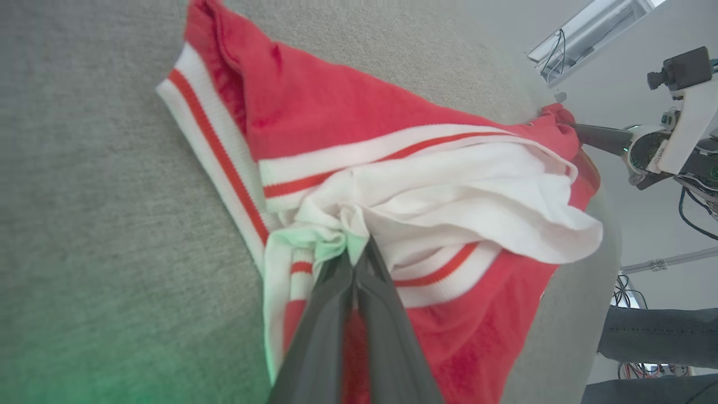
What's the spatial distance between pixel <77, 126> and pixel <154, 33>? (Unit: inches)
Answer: 1.7
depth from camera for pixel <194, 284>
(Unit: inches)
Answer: 2.9
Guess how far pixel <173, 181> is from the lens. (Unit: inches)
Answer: 3.2
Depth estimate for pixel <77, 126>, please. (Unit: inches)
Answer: 2.9
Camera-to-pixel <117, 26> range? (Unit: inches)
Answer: 3.5
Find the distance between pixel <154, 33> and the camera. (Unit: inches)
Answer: 3.8
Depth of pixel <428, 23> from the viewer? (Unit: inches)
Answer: 8.3
